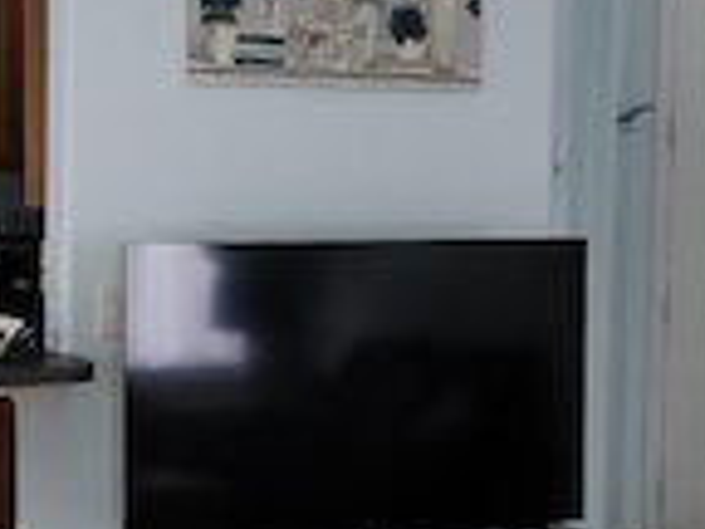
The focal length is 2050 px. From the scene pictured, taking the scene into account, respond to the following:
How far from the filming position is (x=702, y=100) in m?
7.00

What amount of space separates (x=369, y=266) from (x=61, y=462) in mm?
765

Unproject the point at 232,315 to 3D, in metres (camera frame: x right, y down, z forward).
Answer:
(-0.24, 0.10, 4.13)

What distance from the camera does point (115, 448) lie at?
4421 mm

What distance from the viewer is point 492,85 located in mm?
4777

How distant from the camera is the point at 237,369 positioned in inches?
163

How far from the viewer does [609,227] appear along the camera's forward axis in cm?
704

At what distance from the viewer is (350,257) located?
14.0 ft

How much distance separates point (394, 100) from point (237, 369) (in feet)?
2.77

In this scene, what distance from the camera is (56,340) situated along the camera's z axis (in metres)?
4.37

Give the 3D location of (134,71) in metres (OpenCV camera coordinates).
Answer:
(-0.45, -0.40, 4.35)

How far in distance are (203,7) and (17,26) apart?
312 cm

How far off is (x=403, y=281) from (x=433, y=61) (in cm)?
62

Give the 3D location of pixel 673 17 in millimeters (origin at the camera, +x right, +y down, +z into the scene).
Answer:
(1101, -848, 6976)

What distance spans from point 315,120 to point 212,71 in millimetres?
279

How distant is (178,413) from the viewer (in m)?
4.09

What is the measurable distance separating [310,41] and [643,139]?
2.75 meters

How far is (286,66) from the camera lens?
4501 millimetres
